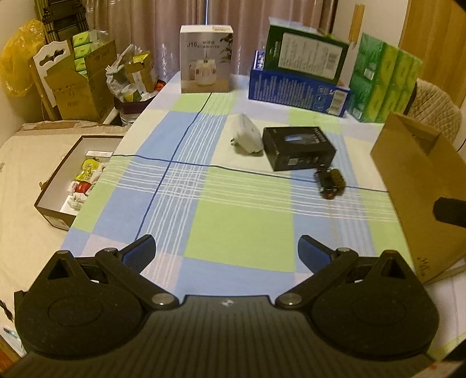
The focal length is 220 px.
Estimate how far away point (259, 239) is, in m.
0.293
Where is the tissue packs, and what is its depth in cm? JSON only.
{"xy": [384, 78], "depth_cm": 43.4}
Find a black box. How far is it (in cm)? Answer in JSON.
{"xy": [298, 147], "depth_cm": 36.4}
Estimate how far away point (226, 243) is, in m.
0.286
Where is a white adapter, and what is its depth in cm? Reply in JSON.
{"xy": [246, 134], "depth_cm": 37.0}
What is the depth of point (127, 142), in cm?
41.2
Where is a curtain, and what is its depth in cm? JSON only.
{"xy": [151, 26], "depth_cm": 119.5}
